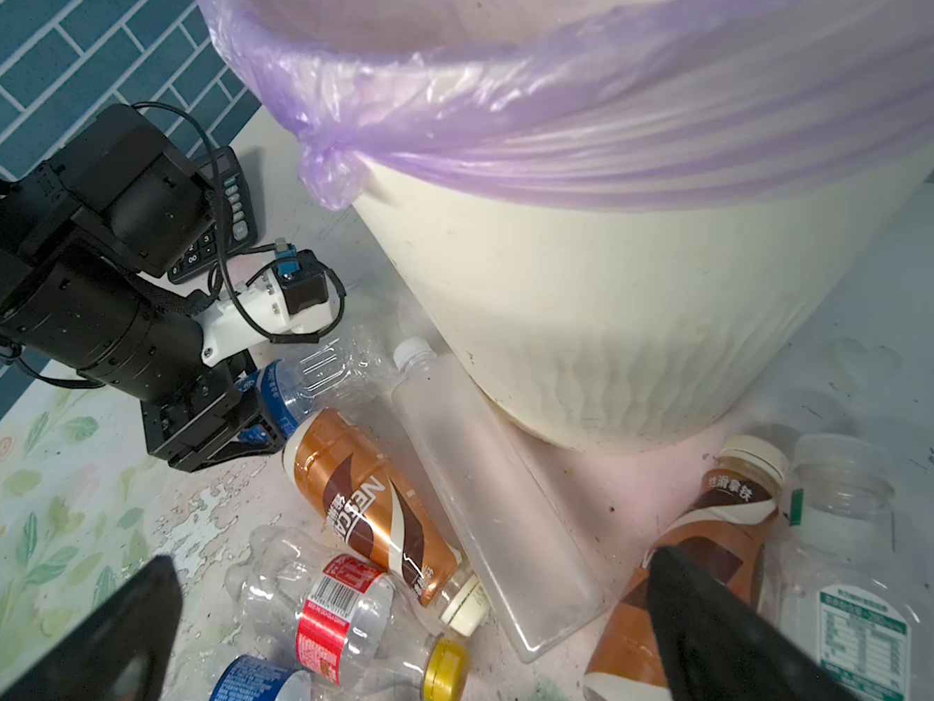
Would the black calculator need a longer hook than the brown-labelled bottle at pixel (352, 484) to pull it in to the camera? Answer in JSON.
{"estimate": "yes"}
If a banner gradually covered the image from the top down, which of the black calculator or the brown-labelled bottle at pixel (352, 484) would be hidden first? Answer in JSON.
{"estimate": "the black calculator"}
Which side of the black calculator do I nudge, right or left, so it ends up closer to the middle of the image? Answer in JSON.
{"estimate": "left"}
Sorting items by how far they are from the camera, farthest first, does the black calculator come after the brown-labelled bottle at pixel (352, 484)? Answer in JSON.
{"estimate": "no"}
